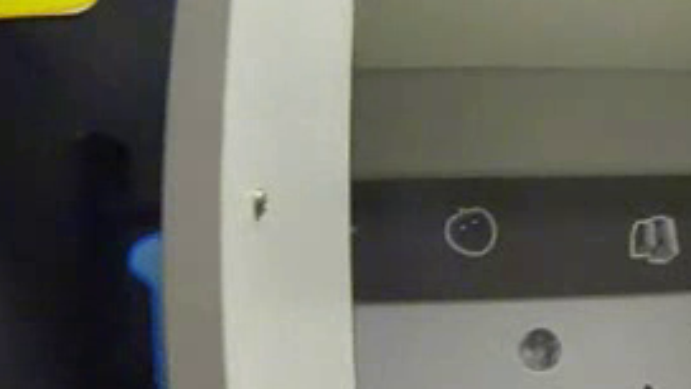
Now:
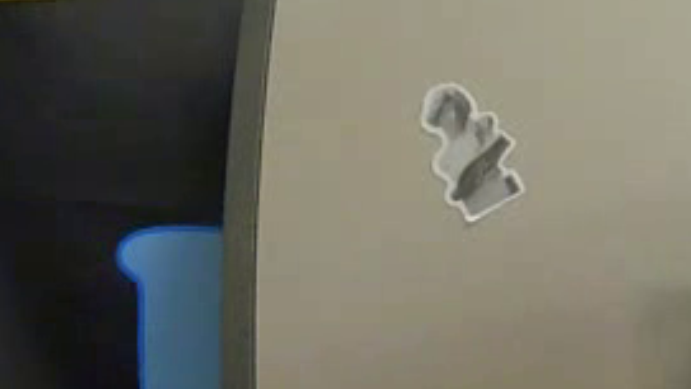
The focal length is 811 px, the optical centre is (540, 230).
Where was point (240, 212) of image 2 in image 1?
moved
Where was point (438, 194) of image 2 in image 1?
moved
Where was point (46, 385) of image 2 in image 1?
out of view
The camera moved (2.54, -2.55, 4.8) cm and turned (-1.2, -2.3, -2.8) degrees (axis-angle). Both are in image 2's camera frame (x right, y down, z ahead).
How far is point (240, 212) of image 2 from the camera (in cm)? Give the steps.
Same point in image 1: it moved, so can't triangulate
Depth by eye ≈ 34.8 cm
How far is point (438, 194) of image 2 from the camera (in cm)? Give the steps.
Same point in image 1: it moved, so can't triangulate
Depth by eye ≈ 34.3 cm
